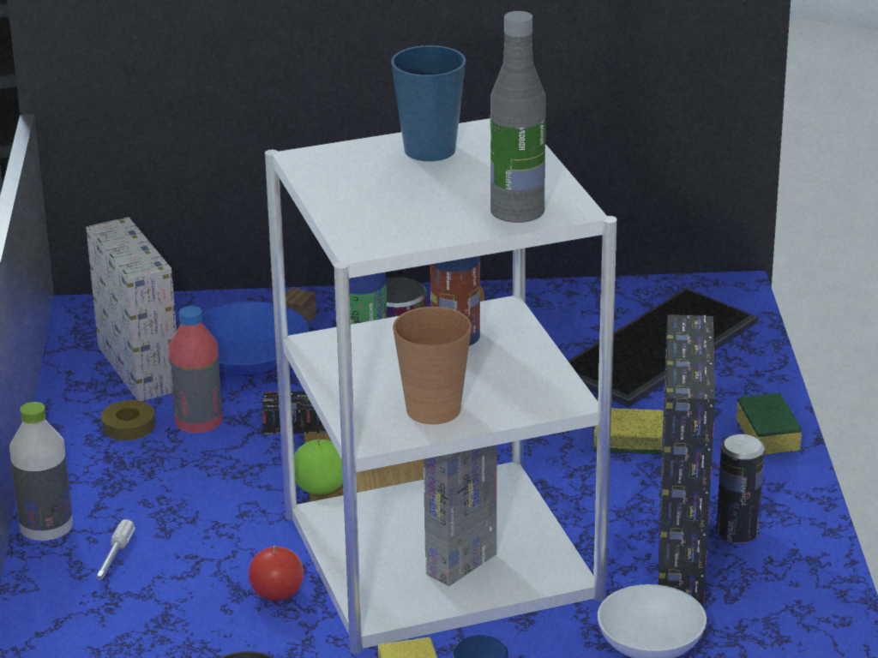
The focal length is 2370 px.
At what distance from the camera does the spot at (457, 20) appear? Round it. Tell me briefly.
Around 11 ft.
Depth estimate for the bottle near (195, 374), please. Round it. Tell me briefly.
10 ft.
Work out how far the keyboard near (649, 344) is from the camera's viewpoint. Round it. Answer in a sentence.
The keyboard near (649, 344) sits about 11 ft away.
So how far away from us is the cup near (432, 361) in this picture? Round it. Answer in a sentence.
It's about 9 ft away.
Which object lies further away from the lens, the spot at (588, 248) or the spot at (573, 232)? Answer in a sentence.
That's the spot at (588, 248).
